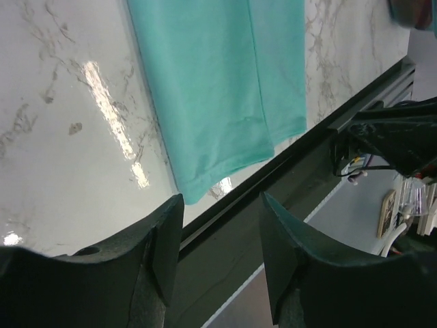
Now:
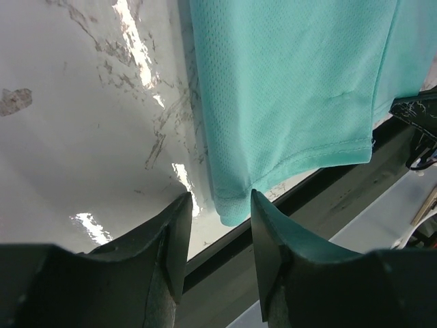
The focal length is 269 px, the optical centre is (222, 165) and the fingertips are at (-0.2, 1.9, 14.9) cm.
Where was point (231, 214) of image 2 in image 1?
[188, 194]
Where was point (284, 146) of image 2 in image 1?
[217, 153]
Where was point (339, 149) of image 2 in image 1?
[254, 152]
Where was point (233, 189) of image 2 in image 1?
[187, 178]
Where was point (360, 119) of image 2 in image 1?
[261, 132]
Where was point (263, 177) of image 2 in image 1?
[206, 171]
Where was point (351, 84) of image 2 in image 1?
[249, 112]
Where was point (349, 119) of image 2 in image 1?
[254, 133]
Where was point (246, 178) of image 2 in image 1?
[194, 171]
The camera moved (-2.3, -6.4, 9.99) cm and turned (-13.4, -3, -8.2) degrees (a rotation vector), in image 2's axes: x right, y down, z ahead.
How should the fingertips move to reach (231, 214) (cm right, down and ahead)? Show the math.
In image 1: (188, 194)
Lens distortion: small
Without the rotation = (188, 194) rotated by (13.4, 3, 8.2) degrees = (203, 127)
Shift in y = 127 - 214 = -87 px
Pixels from centre = 127 - 165 = -38 px
Depth = (focal length · move down - pixels from centre · move ahead) / shift = (269 · (-6.4) - (-38) · 9.99) / (-87) = (-1721.6 - (-379.62)) / (-87) = -1341.98 / (-87) = 15.4 cm
Right of the camera = (x - centre x) · depth / focal length = (231 - 222) · 15.4 / 269 = 0.5 cm
Down from the camera = (y - centre y) · depth / focal length = (214 - 165) · 15.4 / 269 = 2.8 cm
Offset = (right, down, depth) - fingertips = (0.5, 2.8, 15.4) - (-0.2, 1.9, 14.9) = (0.7, 0.9, 0.5) cm
Between the fingers? yes
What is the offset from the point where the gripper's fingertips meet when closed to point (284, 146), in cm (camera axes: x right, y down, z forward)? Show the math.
In image 1: (217, 153)
Lens distortion: small
Without the rotation = (217, 153) rotated by (13.4, 3, 8.2) degrees = (238, 89)
Shift in y = 89 - 146 = -57 px
Pixels from centre = 89 - 165 = -76 px
Depth = (focal length · move down - pixels from centre · move ahead) / shift = (269 · (-6.4) - (-76) · 9.99) / (-57) = (-1721.6 - (-759.24)) / (-57) = -962.36 / (-57) = 16.9 cm
Right of the camera = (x - centre x) · depth / focal length = (284 - 222) · 16.9 / 269 = 3.9 cm
Down from the camera = (y - centre y) · depth / focal length = (146 - 165) · 16.9 / 269 = -1.2 cm
Offset = (right, down, depth) - fingertips = (3.9, -1.2, 16.9) - (-0.2, 1.9, 14.9) = (4.1, -3.1, 2.0) cm
Between the fingers? no
